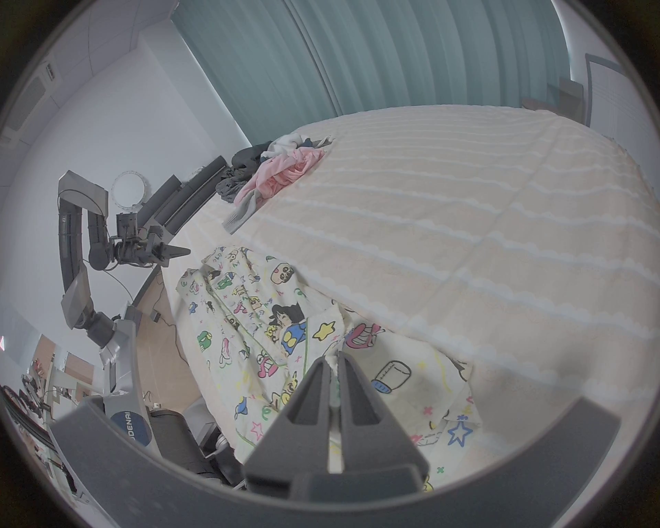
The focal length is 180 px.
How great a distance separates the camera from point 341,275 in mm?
267

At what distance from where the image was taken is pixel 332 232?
32.9 cm

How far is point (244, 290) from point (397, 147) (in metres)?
0.552

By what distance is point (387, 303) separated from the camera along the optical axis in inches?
8.48

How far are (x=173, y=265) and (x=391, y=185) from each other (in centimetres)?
85.3

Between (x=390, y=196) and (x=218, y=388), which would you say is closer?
(x=218, y=388)

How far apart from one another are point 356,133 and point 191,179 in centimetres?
225.4

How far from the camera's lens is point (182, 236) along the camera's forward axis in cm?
76.8

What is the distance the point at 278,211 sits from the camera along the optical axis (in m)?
0.460

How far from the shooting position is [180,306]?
40.3 cm

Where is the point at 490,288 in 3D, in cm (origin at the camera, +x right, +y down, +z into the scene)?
(19.0, 2.9, 16.5)

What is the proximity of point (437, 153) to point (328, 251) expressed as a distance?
388 millimetres

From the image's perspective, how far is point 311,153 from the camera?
56.0 centimetres

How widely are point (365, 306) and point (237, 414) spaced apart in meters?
0.228

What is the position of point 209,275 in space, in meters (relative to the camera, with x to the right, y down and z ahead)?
(-0.294, 0.030, 0.387)

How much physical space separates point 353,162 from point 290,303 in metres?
0.442

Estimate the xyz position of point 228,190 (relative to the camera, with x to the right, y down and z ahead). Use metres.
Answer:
(-0.437, -0.316, 0.676)

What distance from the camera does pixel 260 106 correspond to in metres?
1.525

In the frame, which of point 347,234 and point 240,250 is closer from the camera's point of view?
point 347,234

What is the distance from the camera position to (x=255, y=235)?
0.434 meters

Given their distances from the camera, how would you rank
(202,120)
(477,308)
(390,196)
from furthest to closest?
1. (202,120)
2. (390,196)
3. (477,308)

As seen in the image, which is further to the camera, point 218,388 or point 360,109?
point 360,109

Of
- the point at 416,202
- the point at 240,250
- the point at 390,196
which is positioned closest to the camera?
the point at 416,202
